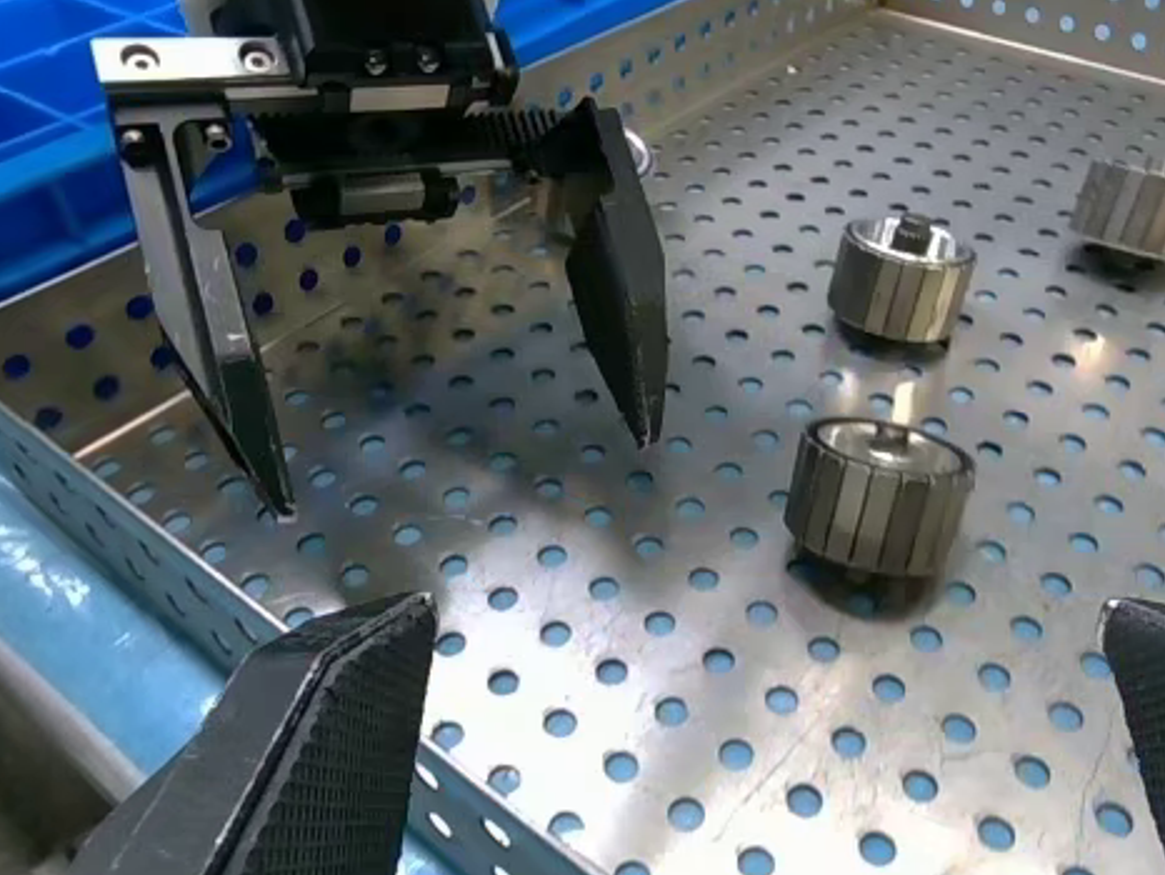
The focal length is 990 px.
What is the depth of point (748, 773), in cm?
17.5
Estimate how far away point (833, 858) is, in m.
0.164
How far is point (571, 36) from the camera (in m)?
0.331
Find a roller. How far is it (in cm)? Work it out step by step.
Position in the image: (878, 493)
Opposite edges: (790, 480), (961, 518)
Size in pixels = √((961 - 790)² + (518 - 480)²) = 175 px
Real size ≈ 3.5 cm
Depth = focal length · real size / size in pixels = 990 · 3.5 / 175 = 19.8 cm
